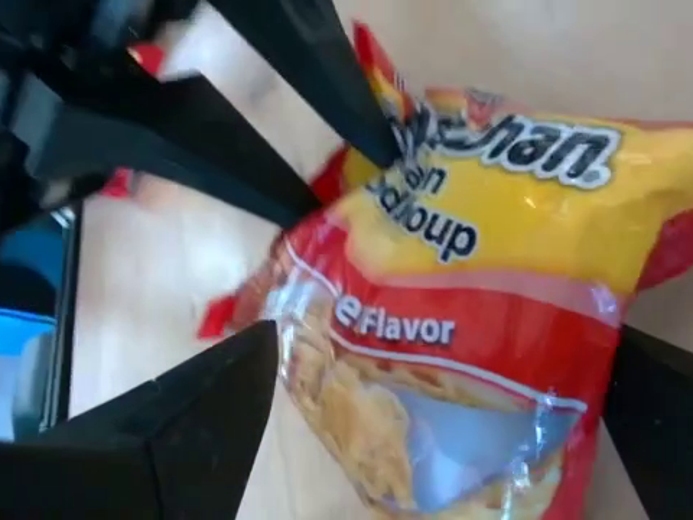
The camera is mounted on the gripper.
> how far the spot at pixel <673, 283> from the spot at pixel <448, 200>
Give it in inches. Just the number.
2.2
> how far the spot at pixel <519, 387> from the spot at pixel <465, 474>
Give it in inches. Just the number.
0.8
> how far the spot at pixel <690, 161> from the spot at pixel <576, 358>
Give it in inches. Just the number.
1.4
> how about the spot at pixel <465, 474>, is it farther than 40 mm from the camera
Yes.
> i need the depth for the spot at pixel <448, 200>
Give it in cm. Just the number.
9.6
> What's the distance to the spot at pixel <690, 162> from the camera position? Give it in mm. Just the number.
67
